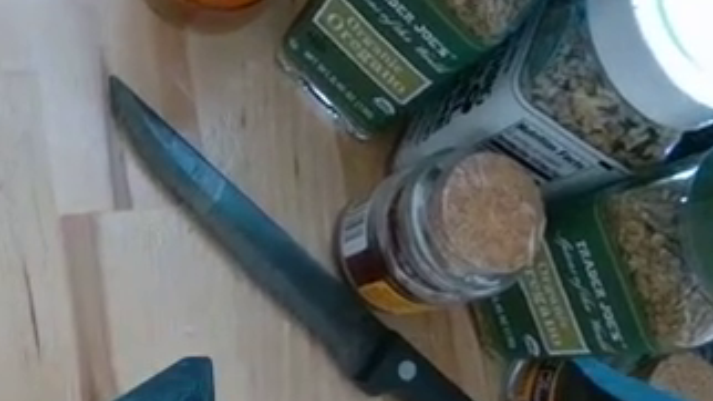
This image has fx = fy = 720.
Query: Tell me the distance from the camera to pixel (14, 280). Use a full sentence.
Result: The distance from the camera to pixel (14, 280) is 18.5cm.
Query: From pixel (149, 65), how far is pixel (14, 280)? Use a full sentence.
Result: The vector from pixel (149, 65) to pixel (14, 280) has a length of 7.4cm.
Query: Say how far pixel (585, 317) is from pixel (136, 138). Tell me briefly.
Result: Straight-line distance, pixel (585, 317) to pixel (136, 138): 13.3cm.
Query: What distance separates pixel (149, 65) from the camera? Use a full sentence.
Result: Pixel (149, 65) appears at a camera distance of 21.4cm.
